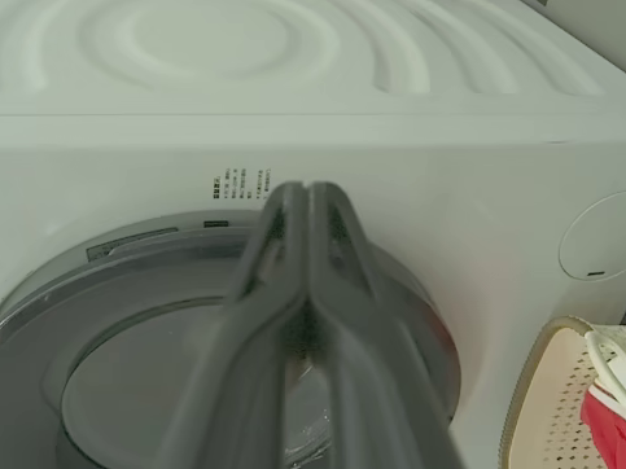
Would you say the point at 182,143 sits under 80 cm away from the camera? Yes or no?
yes
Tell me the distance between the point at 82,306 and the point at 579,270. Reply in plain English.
Roughly 43.1 cm in a straight line.
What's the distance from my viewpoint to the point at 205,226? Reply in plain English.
Approximately 50.7 cm.
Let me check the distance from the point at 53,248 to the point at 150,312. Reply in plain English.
9.6 cm or so.
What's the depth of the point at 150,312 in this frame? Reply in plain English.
Around 53.7 cm.
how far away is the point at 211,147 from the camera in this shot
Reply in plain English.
It's roughly 45.7 cm from the lens.
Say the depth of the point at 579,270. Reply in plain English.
It's 58.0 cm away.
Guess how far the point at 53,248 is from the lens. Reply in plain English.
It's roughly 50.9 cm from the lens.
